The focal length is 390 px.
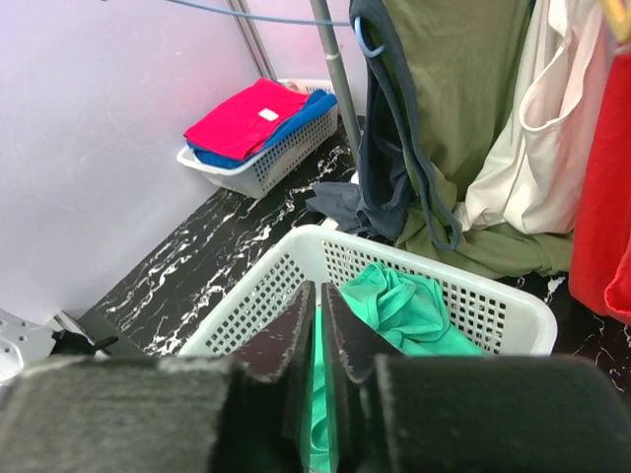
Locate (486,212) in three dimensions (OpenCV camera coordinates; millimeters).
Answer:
(217, -37, 500)

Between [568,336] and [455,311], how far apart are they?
132 millimetres

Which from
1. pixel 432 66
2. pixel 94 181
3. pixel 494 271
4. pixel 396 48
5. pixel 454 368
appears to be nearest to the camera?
pixel 454 368

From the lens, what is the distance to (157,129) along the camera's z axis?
2.761 feet

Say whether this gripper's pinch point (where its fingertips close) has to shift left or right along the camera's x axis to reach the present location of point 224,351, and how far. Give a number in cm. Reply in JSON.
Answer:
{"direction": "left", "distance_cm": 1.9}

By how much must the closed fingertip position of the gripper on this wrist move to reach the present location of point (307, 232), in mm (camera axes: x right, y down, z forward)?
(-16, -31, 393)

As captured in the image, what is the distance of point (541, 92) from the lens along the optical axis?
323mm

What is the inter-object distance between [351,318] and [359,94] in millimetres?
876

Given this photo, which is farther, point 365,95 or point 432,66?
point 365,95

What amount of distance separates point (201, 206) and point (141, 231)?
0.145 metres

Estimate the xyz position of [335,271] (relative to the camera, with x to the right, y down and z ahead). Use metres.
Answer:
(0.023, 0.044, 0.551)

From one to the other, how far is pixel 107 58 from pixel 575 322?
88.4 cm

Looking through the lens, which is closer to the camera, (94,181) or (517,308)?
(517,308)

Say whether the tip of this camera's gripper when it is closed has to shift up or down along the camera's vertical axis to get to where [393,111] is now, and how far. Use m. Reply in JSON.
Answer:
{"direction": "up", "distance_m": 0.131}

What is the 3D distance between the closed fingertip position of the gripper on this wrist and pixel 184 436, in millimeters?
114

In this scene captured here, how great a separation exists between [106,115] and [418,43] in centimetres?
66.8

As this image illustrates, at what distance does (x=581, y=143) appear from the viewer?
339 mm

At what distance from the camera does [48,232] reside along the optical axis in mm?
735

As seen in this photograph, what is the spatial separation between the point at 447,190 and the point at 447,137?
0.069 m

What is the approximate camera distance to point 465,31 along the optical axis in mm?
386

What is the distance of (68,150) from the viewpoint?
0.725 metres

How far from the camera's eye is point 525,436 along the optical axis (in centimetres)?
3.0

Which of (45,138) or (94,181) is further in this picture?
(94,181)

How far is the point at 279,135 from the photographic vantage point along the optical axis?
2.501 feet

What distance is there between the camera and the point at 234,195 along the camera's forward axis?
34.62 inches

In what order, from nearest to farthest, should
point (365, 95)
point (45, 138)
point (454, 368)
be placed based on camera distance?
point (454, 368) → point (45, 138) → point (365, 95)

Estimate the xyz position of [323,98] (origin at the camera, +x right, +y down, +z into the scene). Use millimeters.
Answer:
(9, -304, 819)
